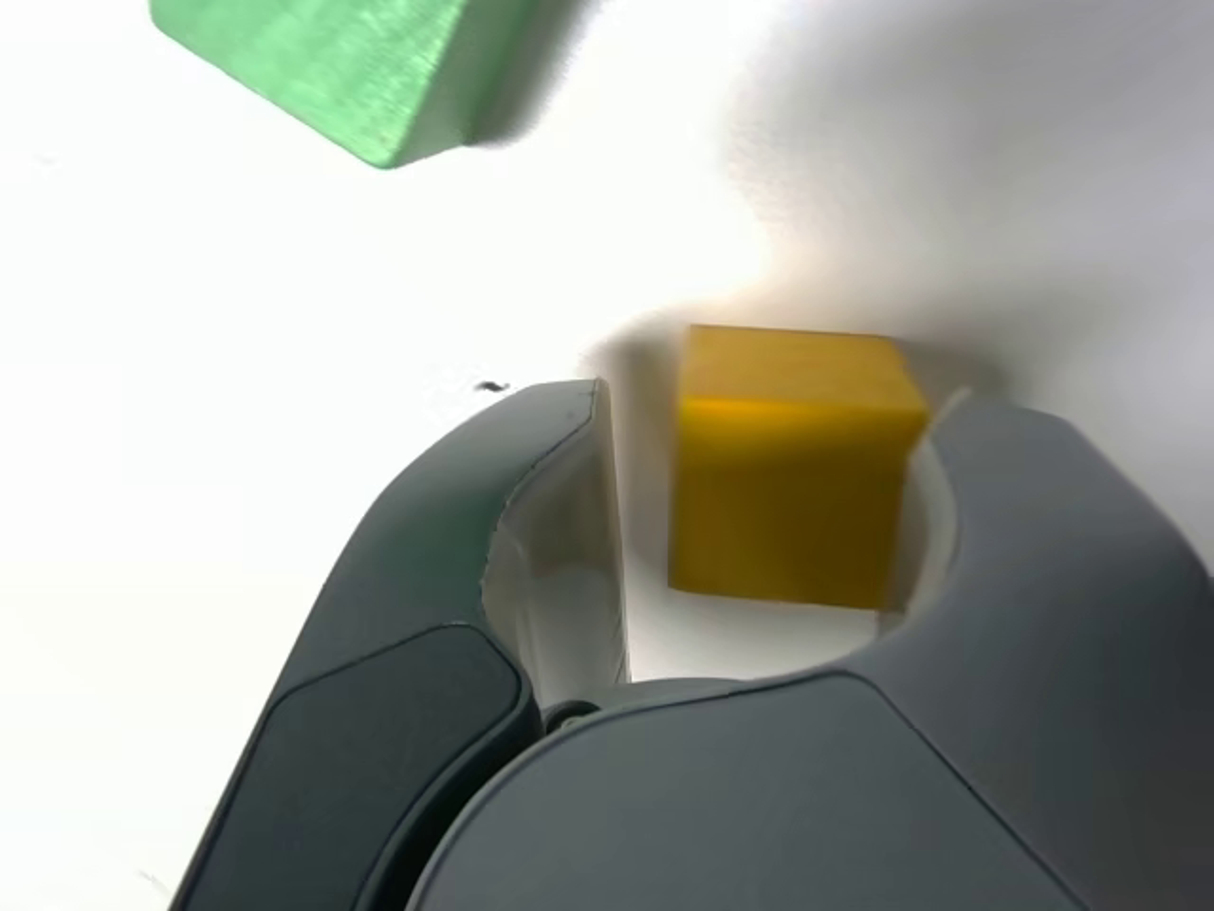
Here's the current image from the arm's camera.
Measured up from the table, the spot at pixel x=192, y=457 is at 0.0 cm.
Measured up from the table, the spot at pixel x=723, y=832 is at 11.8 cm.
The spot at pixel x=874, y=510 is 5.1 cm above the table.
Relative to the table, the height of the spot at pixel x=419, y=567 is 8.8 cm.
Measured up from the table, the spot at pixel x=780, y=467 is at 5.0 cm.
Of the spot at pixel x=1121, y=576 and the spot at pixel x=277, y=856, the spot at pixel x=1121, y=576 is lower.
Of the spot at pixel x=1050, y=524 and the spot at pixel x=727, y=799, the spot at pixel x=1050, y=524 is lower.
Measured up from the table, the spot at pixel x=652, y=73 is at 0.0 cm.
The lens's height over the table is 15.2 cm.
